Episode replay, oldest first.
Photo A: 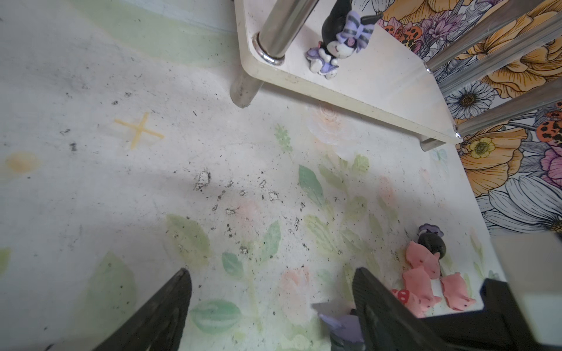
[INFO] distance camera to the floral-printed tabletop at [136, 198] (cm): 13.9
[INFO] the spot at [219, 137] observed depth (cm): 18.9
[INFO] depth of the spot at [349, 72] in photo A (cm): 23.4
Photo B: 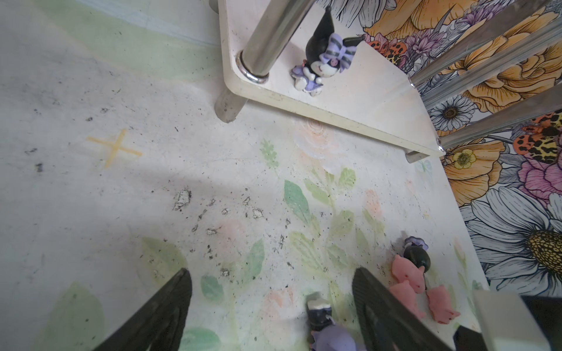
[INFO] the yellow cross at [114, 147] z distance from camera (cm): 14.7
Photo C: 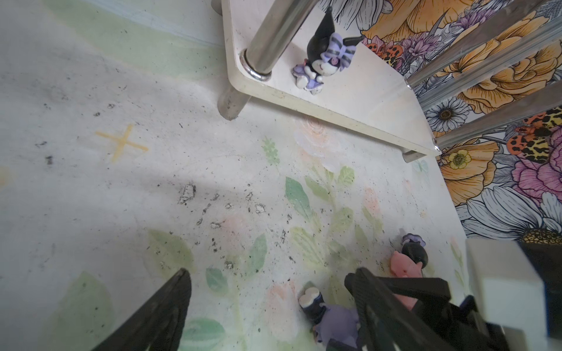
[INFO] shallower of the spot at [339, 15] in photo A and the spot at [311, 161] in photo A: spot at [339, 15] in photo A
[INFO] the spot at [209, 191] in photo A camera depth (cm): 16.7
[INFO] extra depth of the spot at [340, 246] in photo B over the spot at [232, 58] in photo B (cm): 8.9
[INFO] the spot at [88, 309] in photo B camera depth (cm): 11.3
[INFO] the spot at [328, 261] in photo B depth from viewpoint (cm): 22.5
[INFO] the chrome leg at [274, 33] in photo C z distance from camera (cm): 13.9
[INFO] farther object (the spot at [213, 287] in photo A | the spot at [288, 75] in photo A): spot at [288, 75] in photo A
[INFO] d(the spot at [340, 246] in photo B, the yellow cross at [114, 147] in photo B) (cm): 24.7
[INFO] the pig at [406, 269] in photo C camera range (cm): 27.1
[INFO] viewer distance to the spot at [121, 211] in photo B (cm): 13.6
